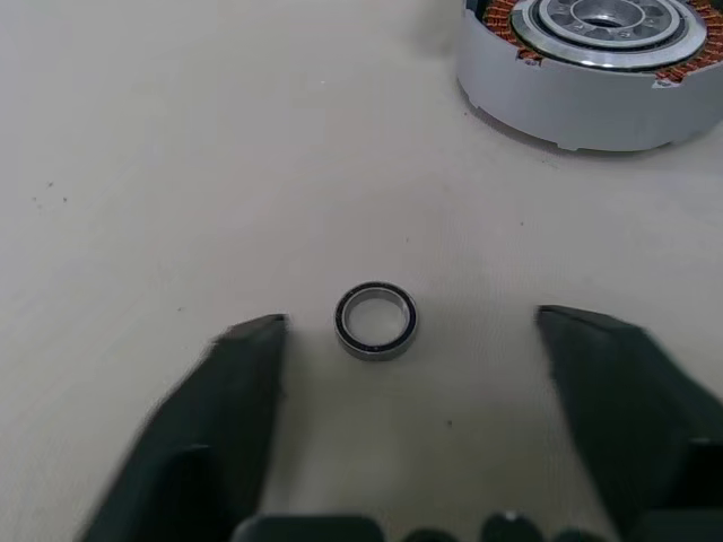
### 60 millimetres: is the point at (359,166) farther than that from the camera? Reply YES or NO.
YES

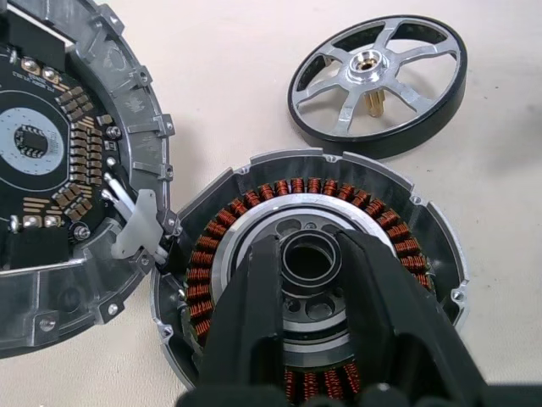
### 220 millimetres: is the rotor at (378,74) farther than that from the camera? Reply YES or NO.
NO

